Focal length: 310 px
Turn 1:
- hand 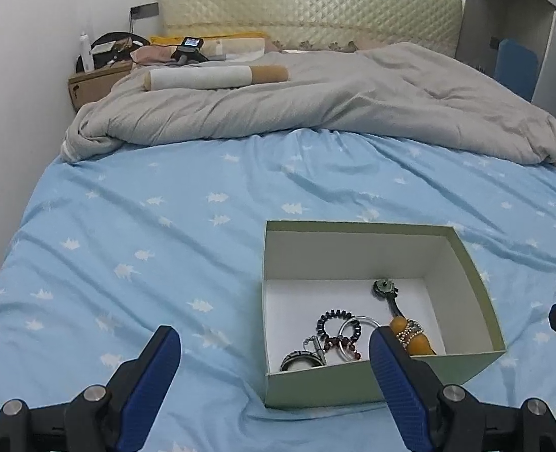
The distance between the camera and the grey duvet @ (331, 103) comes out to 71 cm.
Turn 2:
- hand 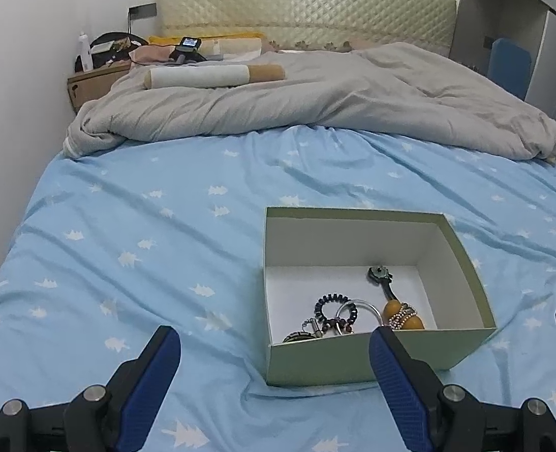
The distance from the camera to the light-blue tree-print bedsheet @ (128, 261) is 43 cm.
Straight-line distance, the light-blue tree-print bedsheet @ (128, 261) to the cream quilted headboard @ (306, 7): 165 cm.
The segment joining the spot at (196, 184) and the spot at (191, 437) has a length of 43 cm.
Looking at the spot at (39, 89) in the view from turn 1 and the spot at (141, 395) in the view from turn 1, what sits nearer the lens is the spot at (141, 395) in the view from turn 1.
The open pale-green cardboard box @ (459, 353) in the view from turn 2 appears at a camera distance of 29 cm.
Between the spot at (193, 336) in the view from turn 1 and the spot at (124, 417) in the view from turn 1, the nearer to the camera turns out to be the spot at (124, 417) in the view from turn 1.
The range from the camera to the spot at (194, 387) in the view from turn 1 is 30 cm.
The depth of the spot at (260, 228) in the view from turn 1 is 49 cm.
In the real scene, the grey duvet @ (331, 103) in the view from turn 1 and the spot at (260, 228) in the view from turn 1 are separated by 41 cm, point to point.
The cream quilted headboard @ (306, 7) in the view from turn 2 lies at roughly 142 cm from the camera.
